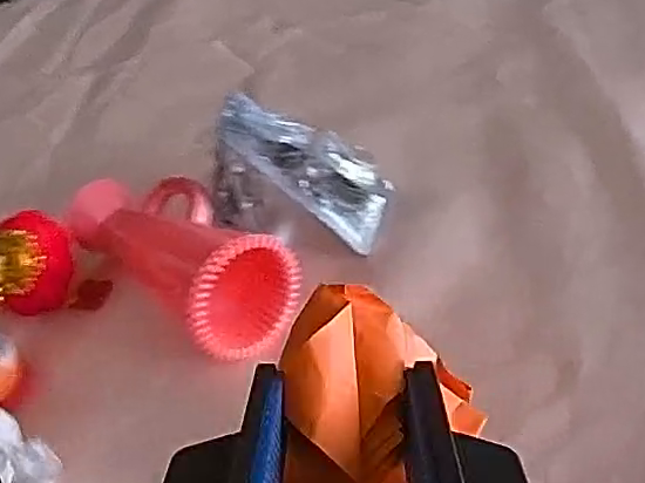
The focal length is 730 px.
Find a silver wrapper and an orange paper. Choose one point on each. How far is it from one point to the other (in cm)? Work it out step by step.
Silver wrapper: pixel (276, 168), depth ~ 21.0 cm
Orange paper: pixel (347, 353), depth ~ 11.6 cm
Offset across the image ~ 4.1 cm
Depth offset = 21.0 - 11.6 = 9.4 cm
Distance = sqrt(offset across the image**2 + depth offset**2) = sqrt(4.1**2 + 9.4**2) = 10.3 cm
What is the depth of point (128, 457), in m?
0.18
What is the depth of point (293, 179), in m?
0.21
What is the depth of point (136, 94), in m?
0.34
